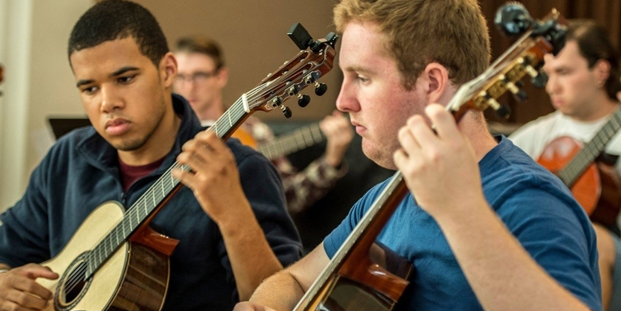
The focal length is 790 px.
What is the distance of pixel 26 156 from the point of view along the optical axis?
3418mm

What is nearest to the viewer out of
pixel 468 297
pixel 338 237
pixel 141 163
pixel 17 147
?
pixel 468 297

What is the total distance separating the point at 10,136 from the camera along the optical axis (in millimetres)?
3420

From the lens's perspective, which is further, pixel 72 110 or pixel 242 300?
pixel 72 110

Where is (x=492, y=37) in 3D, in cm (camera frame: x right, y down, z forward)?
(107, -69, 461)

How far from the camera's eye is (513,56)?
1.06 meters

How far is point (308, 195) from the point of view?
3.51m

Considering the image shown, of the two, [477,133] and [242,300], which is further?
[242,300]

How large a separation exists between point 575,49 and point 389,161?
2.10 meters

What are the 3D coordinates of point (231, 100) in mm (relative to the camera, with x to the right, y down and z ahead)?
(-499, -349, 5012)

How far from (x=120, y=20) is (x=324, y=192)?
180 cm

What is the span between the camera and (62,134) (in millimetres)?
2379

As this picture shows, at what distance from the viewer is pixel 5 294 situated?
1.78 m

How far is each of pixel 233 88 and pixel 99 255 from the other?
340 cm

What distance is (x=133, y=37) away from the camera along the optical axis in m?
1.85

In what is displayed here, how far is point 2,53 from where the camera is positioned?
11.1 ft

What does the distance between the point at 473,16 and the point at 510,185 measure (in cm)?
34

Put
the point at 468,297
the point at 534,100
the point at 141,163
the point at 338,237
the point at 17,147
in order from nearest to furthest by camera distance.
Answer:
the point at 468,297, the point at 338,237, the point at 141,163, the point at 17,147, the point at 534,100

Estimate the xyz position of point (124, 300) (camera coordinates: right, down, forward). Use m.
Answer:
(-0.37, 0.28, 1.56)

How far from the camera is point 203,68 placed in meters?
3.61

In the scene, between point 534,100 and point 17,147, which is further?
point 534,100

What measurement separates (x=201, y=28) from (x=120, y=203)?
10.2 ft

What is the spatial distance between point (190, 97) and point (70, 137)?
1564mm
